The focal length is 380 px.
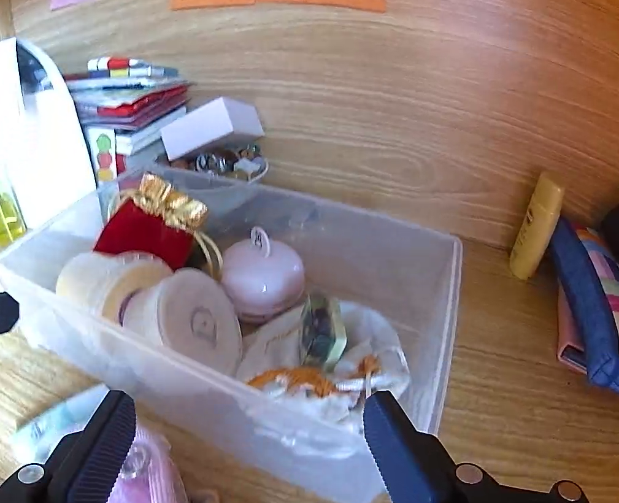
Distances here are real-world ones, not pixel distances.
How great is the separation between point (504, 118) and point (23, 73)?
432mm

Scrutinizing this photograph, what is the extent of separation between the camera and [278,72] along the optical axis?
1.118 feet

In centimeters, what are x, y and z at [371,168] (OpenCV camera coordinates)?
(6.3, -8.3, 37.1)

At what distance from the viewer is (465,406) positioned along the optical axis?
0.214m

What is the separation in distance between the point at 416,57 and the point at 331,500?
0.342 metres

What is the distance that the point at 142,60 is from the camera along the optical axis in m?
0.338

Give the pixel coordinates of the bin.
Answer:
(449, 286)

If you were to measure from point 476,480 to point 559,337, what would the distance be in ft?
0.864

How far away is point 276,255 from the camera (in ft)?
0.818

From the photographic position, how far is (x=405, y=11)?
0.283 m

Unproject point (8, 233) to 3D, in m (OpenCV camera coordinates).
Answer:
(-0.322, -0.032, 0.318)

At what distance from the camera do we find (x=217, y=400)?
14.0 cm

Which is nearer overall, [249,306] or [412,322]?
[249,306]

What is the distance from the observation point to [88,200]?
243 millimetres

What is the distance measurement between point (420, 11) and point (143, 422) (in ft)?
1.247

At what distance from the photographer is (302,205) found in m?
0.263

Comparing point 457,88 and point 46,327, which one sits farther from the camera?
point 457,88

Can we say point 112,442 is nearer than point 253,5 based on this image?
Yes
